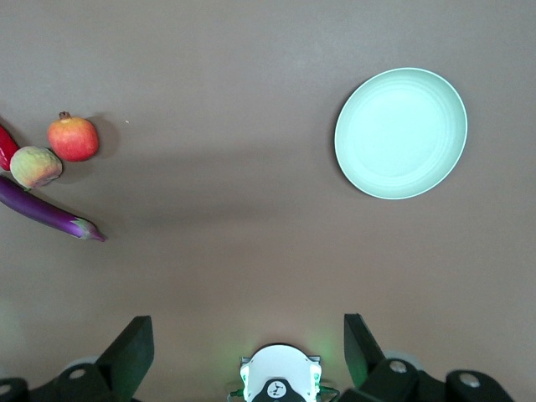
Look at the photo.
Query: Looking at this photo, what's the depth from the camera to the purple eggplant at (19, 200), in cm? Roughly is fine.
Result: 62 cm
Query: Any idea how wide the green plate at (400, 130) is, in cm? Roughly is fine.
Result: 22 cm
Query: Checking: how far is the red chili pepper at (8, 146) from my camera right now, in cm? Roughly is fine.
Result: 61 cm
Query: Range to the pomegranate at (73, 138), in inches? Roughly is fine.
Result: 22 in
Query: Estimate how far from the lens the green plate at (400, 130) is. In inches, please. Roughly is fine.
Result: 23 in
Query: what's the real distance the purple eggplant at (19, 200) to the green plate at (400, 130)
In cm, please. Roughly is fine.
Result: 73 cm
